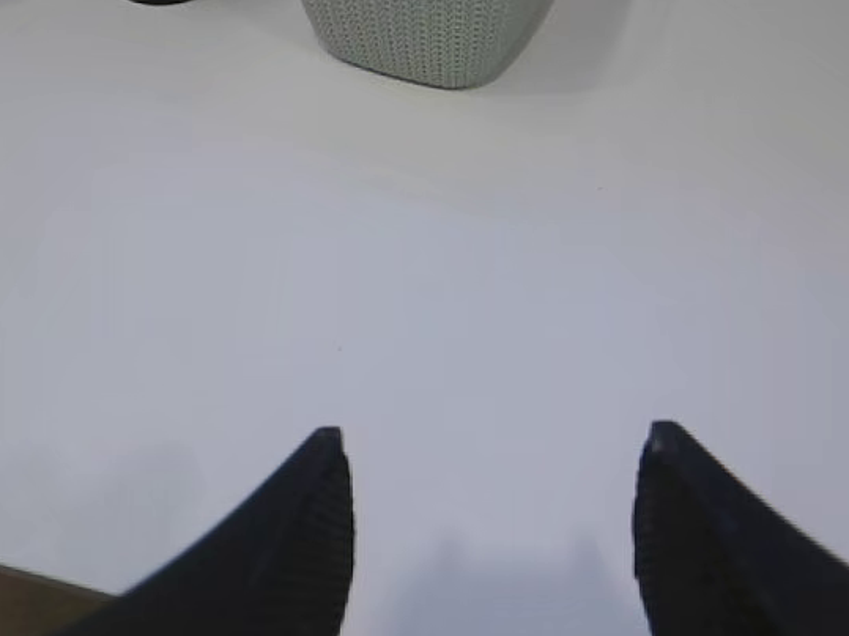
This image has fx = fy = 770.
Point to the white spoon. The camera can't see the white spoon from here.
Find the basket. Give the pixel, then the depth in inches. x=432, y=22, 17.9 inches
